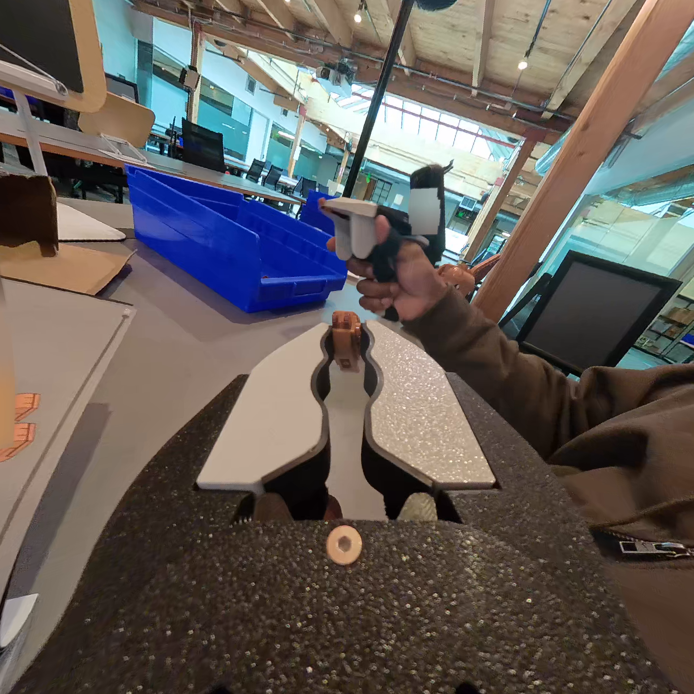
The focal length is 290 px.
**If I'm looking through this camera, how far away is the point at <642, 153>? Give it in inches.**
The estimated depth of the point at <642, 153> from the camera is 142.4in.

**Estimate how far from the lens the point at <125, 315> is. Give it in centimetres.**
Relative to the camera, the point at <125, 315> sits at a depth of 17.2cm.

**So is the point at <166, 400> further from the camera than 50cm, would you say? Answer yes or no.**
No.

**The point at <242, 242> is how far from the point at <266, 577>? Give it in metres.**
From the point at <266, 577> to the point at <242, 242> it is 0.348m.

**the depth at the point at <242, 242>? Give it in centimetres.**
The point at <242, 242> sits 33.7cm from the camera.

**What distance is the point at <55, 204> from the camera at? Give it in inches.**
The distance between the lens and the point at <55, 204> is 12.2in.

